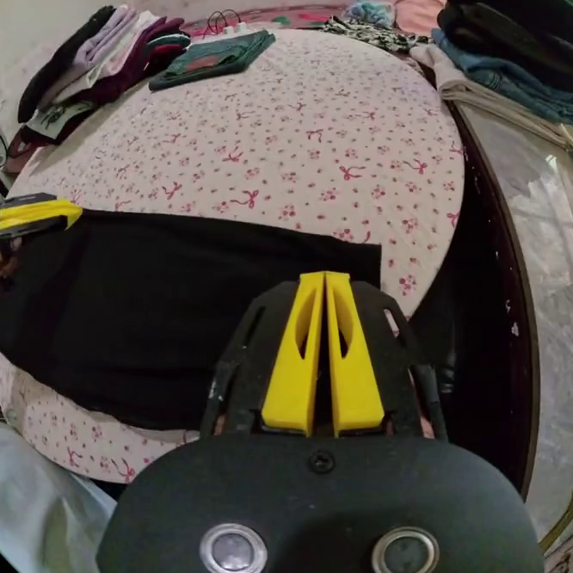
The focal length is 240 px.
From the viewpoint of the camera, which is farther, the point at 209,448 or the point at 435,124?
the point at 435,124

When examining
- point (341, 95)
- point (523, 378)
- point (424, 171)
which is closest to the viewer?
point (523, 378)

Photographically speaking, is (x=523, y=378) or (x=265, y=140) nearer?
(x=523, y=378)

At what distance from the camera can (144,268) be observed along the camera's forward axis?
0.782 feet

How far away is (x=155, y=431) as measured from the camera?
0.603 ft

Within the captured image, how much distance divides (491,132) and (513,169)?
94 mm

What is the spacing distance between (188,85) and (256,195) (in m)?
0.44

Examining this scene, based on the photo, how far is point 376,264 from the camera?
18.0 centimetres

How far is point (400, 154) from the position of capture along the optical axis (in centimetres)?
26.1

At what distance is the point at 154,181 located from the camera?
0.29 m

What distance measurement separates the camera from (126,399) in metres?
0.19

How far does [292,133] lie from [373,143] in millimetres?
113

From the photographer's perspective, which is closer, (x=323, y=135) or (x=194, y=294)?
(x=194, y=294)

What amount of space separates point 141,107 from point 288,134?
0.42 m

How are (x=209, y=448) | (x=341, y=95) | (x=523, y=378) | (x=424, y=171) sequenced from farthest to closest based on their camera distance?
1. (x=341, y=95)
2. (x=424, y=171)
3. (x=523, y=378)
4. (x=209, y=448)

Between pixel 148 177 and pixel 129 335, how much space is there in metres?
0.23

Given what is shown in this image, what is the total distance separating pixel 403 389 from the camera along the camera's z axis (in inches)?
2.46

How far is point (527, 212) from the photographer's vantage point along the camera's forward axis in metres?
0.19

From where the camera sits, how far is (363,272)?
0.18 meters

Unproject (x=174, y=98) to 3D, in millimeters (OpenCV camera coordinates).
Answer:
(-260, -399, 400)

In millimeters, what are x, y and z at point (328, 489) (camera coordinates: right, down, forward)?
(7, 44, 40)

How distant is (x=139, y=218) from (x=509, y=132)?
0.60 meters

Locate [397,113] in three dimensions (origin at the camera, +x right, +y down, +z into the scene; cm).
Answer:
(17.0, -27.7, 29.7)
